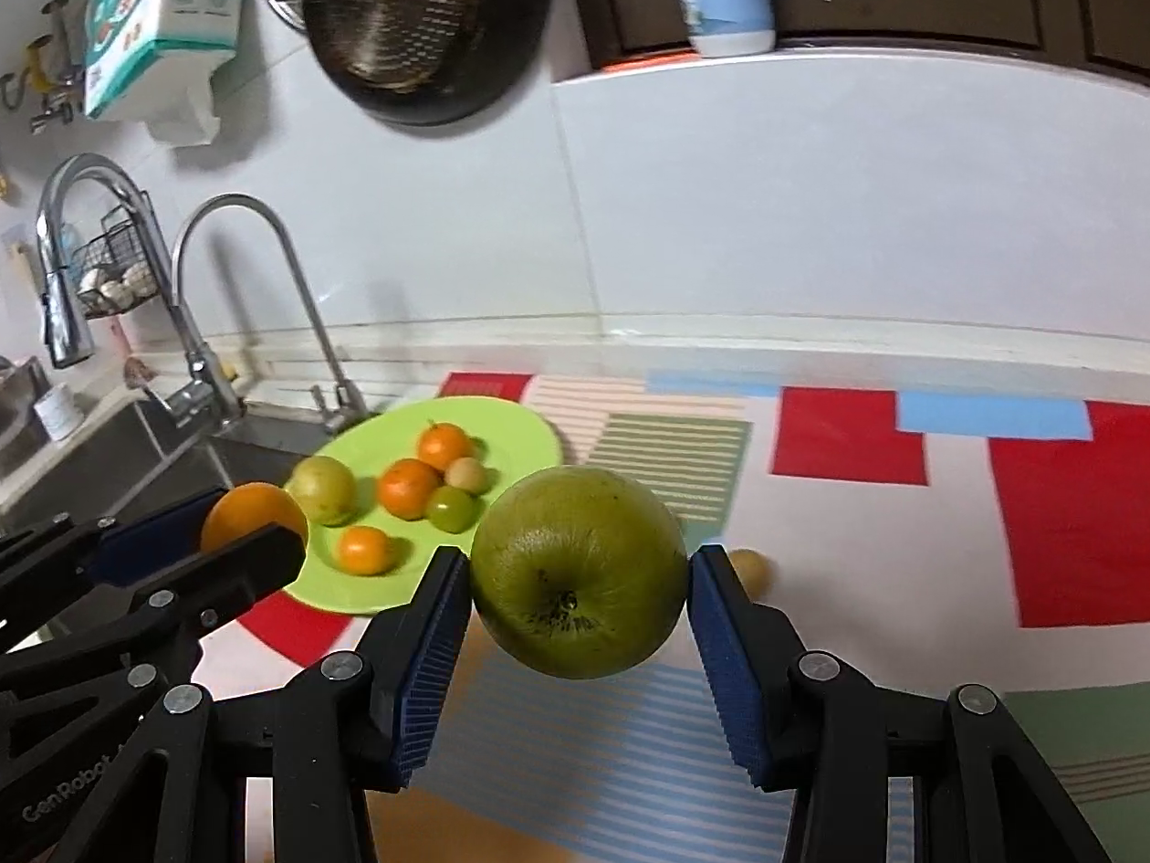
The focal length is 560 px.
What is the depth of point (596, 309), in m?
0.45
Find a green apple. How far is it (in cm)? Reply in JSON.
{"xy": [578, 563], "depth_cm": 10.3}
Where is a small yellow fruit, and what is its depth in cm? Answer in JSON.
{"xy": [466, 472], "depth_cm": 35.9}
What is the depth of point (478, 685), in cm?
24.7
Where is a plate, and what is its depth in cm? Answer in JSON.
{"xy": [512, 435], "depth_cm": 40.2}
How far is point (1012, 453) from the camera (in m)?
0.29
